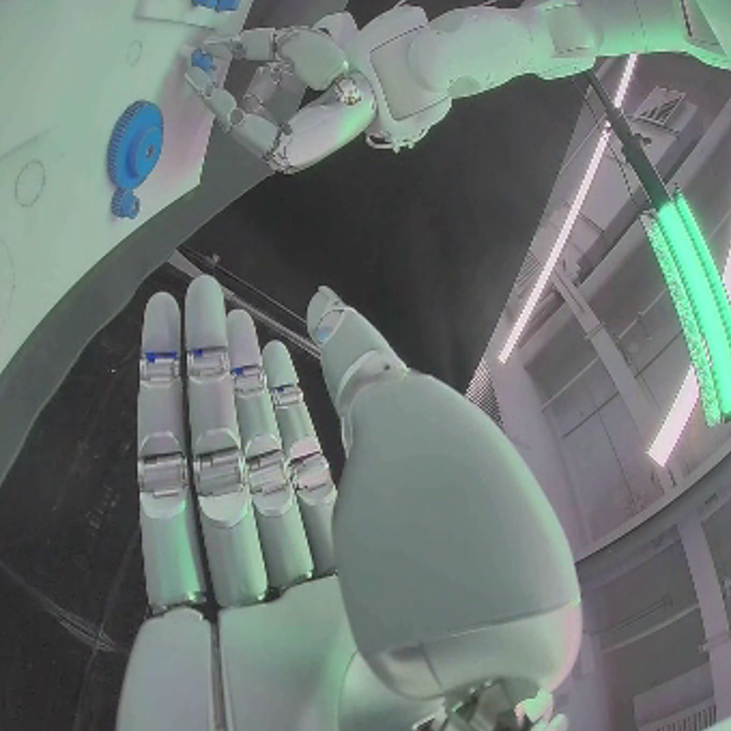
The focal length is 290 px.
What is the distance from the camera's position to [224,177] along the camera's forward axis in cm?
40.8

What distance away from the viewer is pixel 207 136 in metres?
0.288

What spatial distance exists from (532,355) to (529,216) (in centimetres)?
209.1

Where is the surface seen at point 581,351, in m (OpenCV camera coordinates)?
(2.113, -0.155, 2.375)

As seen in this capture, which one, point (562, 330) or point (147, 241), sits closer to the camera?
point (147, 241)

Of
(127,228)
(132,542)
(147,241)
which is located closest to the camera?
(127,228)

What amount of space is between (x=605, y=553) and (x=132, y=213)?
2.713m

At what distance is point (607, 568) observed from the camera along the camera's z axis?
146.7cm

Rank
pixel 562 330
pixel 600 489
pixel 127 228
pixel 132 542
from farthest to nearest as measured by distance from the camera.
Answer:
1. pixel 562 330
2. pixel 600 489
3. pixel 132 542
4. pixel 127 228

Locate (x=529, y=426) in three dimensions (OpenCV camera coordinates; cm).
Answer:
(138.6, 39.1, 217.6)

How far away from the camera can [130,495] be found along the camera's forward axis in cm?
51.7

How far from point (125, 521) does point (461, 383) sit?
4.263ft

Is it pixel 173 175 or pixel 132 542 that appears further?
pixel 132 542

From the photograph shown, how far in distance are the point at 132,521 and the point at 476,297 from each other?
1.313 m

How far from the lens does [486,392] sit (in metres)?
1.991

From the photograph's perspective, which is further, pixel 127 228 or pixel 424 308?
pixel 424 308

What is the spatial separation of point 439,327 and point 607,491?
82.72 inches

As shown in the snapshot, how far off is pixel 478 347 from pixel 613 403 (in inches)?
75.11

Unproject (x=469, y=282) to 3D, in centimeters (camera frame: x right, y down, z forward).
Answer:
(43.0, -28.0, 114.3)

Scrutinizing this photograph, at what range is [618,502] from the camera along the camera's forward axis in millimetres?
1742

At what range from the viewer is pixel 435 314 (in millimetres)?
1194

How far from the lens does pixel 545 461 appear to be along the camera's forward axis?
206.0cm

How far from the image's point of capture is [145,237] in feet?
0.839
